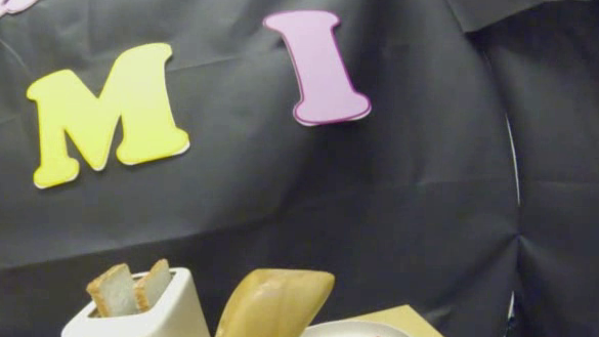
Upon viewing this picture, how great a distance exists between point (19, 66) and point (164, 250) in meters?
0.643

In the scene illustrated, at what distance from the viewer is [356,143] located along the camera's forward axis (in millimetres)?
693

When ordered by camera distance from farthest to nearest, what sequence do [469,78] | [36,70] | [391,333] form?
1. [469,78]
2. [36,70]
3. [391,333]

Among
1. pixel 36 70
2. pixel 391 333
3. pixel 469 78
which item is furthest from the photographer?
pixel 469 78

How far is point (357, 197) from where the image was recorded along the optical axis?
685 mm

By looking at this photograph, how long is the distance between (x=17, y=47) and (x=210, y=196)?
2.241 feet

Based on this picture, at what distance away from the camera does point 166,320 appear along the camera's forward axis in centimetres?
27.5

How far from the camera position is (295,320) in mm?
85

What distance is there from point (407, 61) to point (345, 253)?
20.47 inches

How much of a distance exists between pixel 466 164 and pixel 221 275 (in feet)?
2.038

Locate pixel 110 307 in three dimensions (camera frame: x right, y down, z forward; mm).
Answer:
(-211, 172, 295)

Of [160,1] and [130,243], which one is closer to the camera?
[130,243]

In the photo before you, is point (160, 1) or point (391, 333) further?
point (160, 1)

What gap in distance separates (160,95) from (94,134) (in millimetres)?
166

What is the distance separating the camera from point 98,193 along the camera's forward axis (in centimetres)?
58.0

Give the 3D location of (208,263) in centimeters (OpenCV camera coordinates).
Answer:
(-17.8, 21.2, 61.0)

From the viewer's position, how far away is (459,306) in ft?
2.350

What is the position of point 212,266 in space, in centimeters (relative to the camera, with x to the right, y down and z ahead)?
(-17.1, 22.0, 61.2)

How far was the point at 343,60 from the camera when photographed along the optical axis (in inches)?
27.36

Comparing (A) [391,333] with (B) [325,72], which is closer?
(A) [391,333]

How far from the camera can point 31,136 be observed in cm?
55.2

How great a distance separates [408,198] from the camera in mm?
701

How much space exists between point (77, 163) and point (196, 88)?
30.6 centimetres
